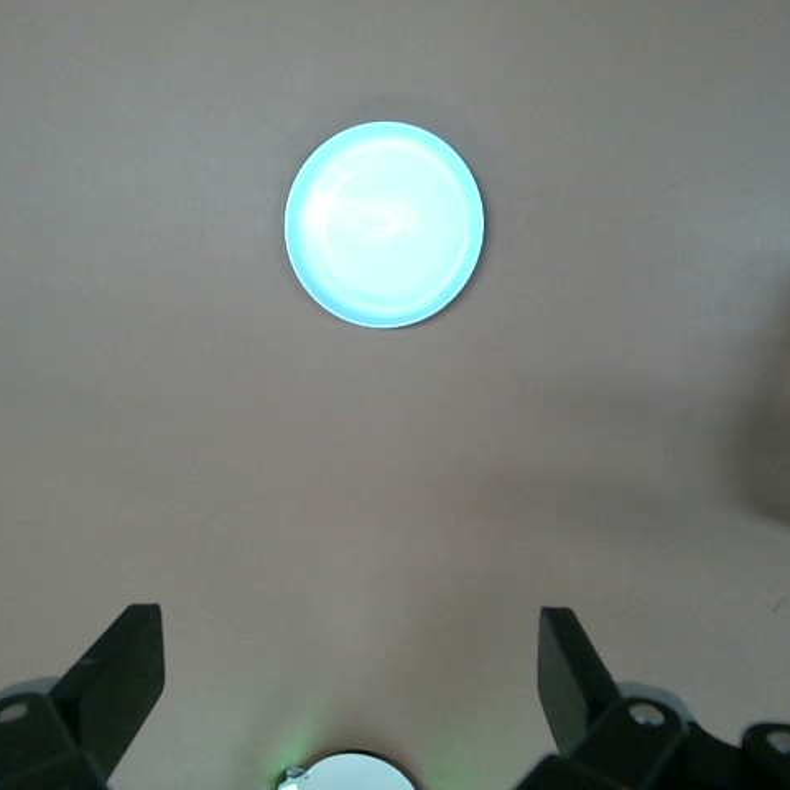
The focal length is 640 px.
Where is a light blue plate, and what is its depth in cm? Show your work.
Location: (382, 206)
Edges: (384, 122), (384, 326)
Size in pixels = 326 - 122 = 204 px
Actual size ≈ 18.4 cm
Distance from the camera = focal length × actual size / size in pixels = 640 × 18.4 / 204 = 57.7 cm
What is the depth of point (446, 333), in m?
0.62
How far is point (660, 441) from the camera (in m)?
0.61
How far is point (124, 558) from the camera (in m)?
0.70
